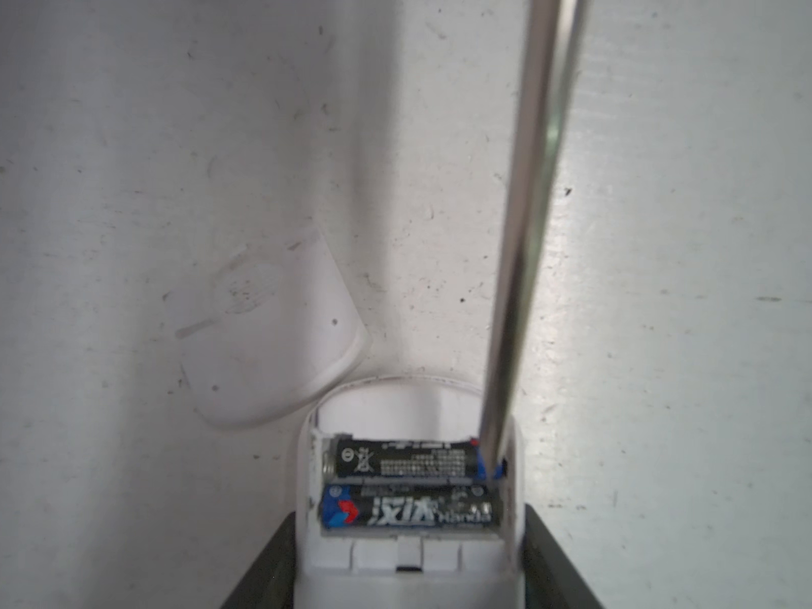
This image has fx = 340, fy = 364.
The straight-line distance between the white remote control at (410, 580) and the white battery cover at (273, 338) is 0.07m.
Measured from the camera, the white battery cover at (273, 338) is 0.10m away.
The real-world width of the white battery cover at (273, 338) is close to 0.05m.
